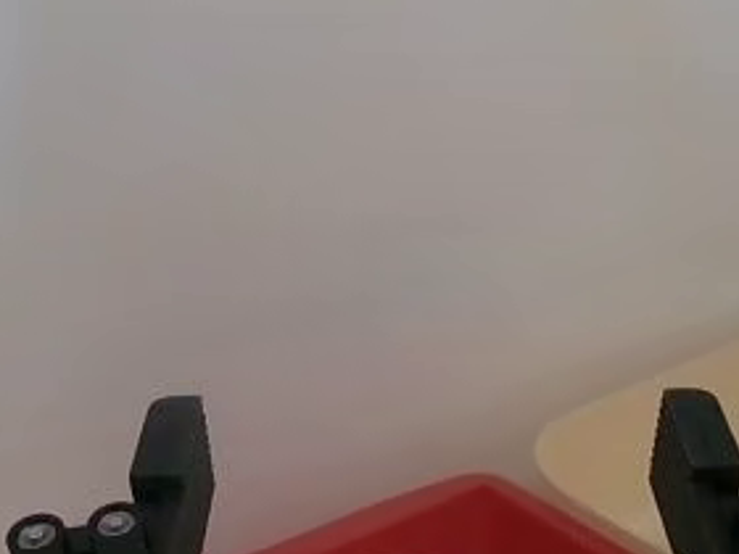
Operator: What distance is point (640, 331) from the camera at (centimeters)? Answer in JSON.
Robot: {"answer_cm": 56.0}
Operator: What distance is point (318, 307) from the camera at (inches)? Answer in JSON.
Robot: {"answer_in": 16.6}
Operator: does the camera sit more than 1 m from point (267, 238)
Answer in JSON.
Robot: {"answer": false}
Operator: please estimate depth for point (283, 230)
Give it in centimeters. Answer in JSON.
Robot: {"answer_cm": 40.3}
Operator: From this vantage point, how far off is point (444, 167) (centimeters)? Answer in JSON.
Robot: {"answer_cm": 44.7}
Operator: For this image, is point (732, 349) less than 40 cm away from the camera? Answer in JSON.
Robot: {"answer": false}
